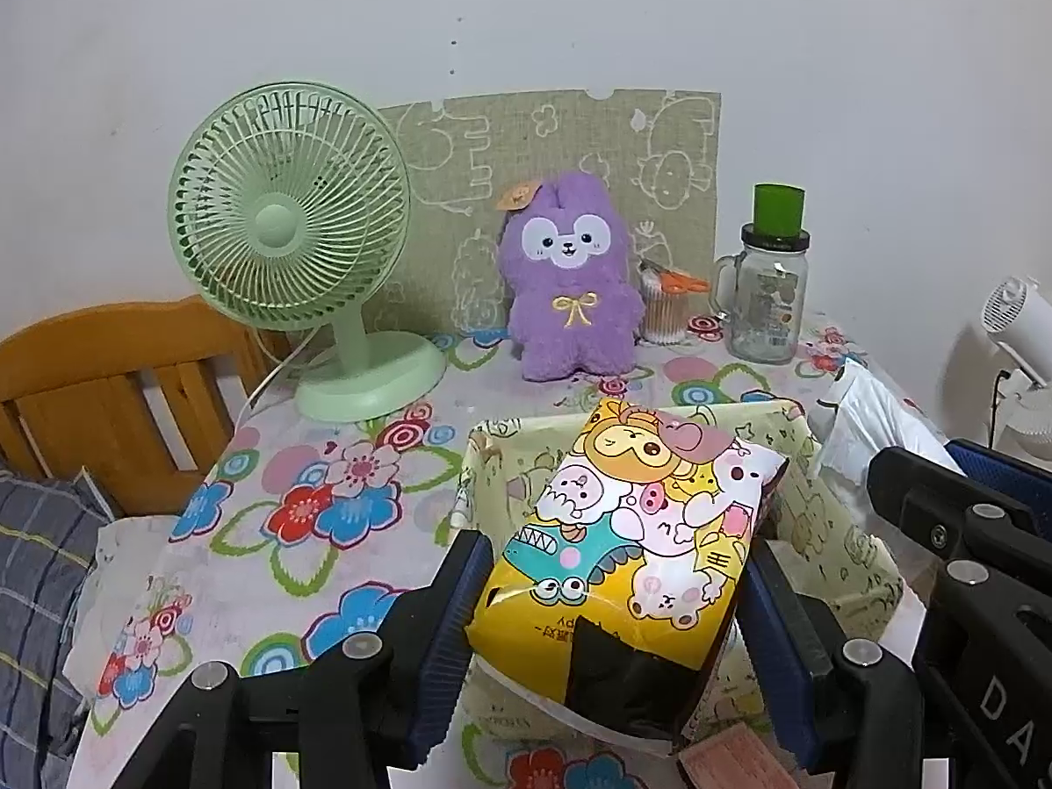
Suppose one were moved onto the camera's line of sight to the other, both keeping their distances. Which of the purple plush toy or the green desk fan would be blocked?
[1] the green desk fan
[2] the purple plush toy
[2] the purple plush toy
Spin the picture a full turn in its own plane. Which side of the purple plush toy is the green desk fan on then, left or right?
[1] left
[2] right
[1] left
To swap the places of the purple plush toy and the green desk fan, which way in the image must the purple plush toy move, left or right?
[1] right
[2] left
[2] left
